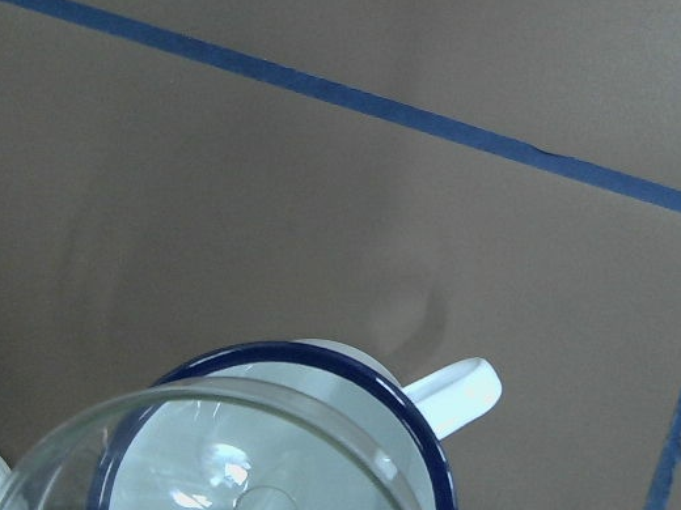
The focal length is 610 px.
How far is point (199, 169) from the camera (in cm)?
28.0
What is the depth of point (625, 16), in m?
0.280
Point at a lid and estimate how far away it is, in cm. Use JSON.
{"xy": [246, 501], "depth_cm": 19.2}
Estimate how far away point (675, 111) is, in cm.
27.9
